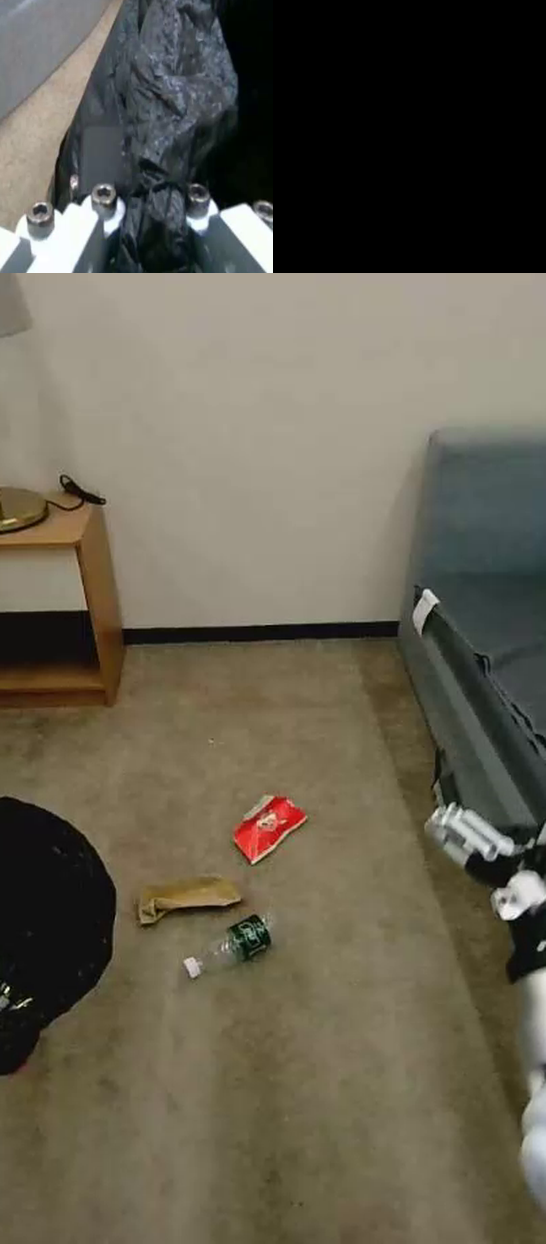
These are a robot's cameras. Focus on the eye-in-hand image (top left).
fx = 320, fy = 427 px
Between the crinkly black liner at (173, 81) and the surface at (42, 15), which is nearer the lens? The crinkly black liner at (173, 81) sits closer.
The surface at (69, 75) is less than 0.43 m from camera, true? no
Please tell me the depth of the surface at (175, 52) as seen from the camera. 11 cm, roughly.
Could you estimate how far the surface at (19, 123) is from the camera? That's 65 cm.
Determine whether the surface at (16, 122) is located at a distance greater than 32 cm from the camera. yes
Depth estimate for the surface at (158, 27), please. Close to 12 cm.
